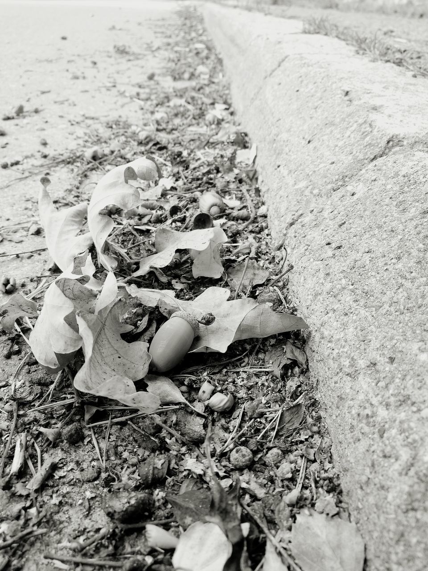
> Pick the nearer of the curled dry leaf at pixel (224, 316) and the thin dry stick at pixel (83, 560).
thin dry stick
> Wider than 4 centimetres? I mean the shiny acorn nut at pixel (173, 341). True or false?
false
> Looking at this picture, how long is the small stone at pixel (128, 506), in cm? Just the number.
1.9
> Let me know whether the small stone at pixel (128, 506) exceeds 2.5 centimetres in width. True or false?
false
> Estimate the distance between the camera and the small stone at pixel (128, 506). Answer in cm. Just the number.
21.3
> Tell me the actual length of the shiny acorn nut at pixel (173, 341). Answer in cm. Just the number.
2.8
